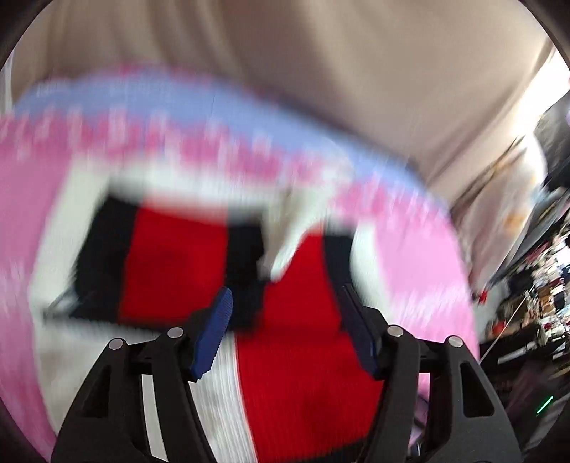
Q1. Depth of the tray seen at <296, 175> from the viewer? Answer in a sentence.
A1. No tray in view, so I can't say.

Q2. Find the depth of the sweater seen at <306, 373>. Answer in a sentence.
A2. It's roughly 7.8 inches from the lens.

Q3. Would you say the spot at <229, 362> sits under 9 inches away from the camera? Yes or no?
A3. yes

